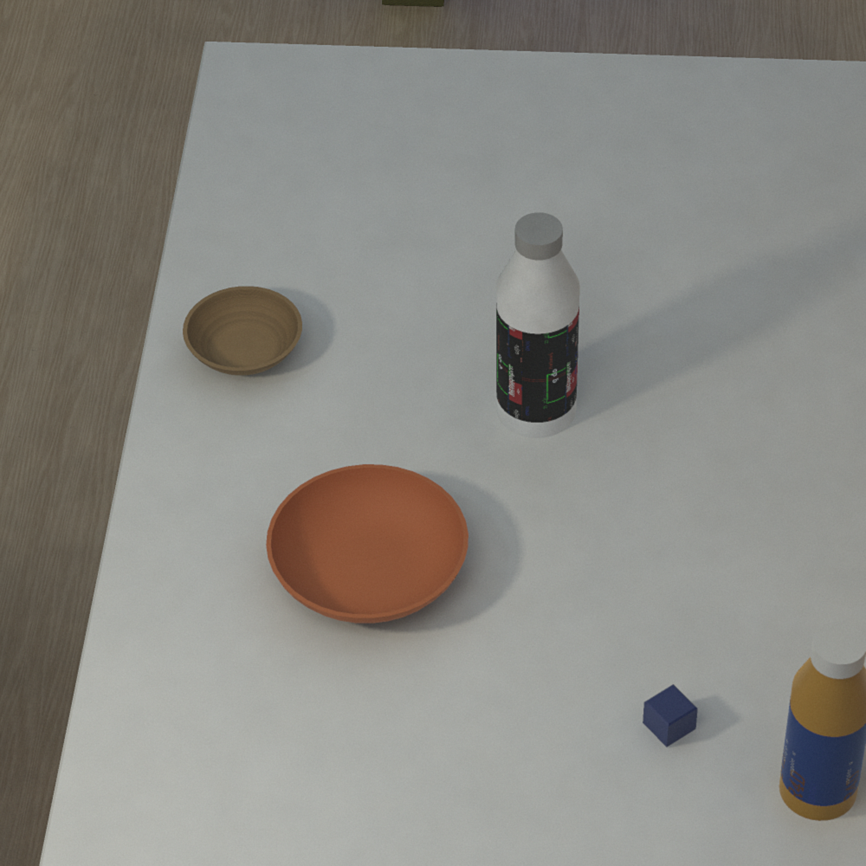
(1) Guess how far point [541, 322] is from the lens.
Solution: 1.71 meters
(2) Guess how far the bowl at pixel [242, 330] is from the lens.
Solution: 1.85 meters
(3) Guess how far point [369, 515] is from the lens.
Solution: 1.73 meters
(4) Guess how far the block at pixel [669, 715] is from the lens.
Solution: 1.60 meters
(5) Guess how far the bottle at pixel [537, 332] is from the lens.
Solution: 1.71 meters
